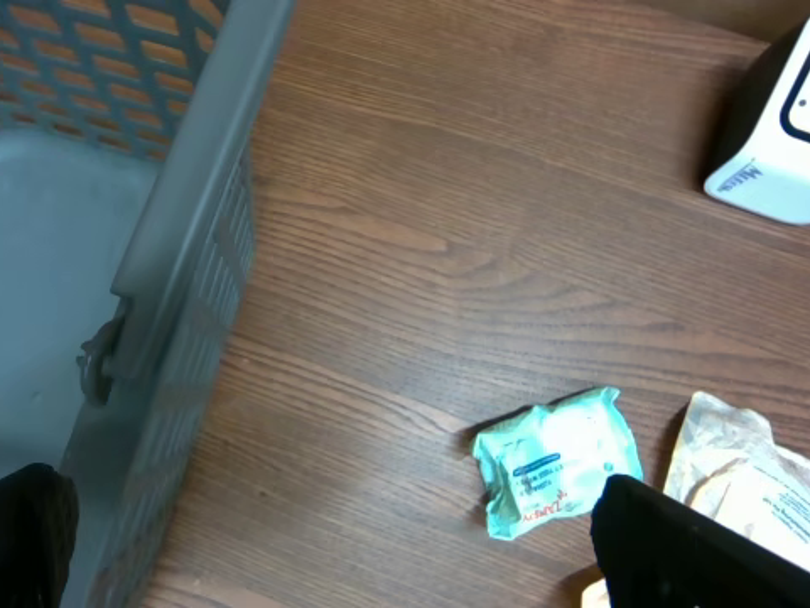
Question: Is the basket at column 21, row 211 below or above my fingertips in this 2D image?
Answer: Above

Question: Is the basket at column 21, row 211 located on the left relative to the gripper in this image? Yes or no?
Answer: Yes

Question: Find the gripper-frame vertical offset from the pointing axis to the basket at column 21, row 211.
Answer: Down 1.6 inches

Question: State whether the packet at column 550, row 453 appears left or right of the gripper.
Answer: Right

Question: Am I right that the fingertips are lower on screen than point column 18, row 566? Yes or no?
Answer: No

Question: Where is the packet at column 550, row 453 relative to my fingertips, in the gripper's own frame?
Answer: Right 5.9 inches, down 7.0 inches and forward 8.5 inches

